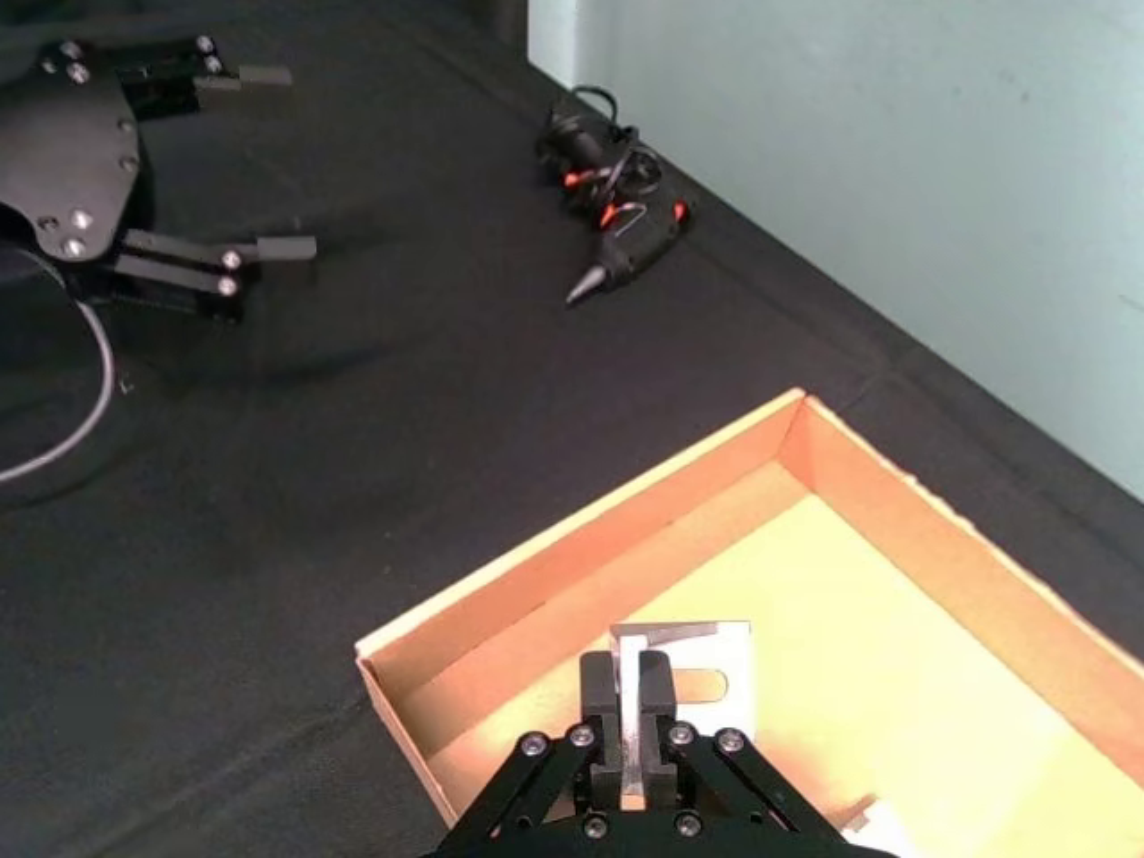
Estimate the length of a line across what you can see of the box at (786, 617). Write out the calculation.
True span ≈ 22.1 cm
Edge pixels: (442, 592), (1109, 642)
Apparent span = √((1109 − 442)² + (642 − 592)²) = 669 px
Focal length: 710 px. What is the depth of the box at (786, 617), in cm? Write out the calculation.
Depth = focal length × true span / apparent span = 710 × 22.1 / 669 = 23.5 cm
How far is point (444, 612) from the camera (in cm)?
21.5
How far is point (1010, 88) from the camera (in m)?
0.545
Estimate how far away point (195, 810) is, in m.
0.204
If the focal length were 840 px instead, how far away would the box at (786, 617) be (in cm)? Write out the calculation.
Depth = focal length × true span / apparent span = 840 × 22.1 / 669 = 27.7 cm
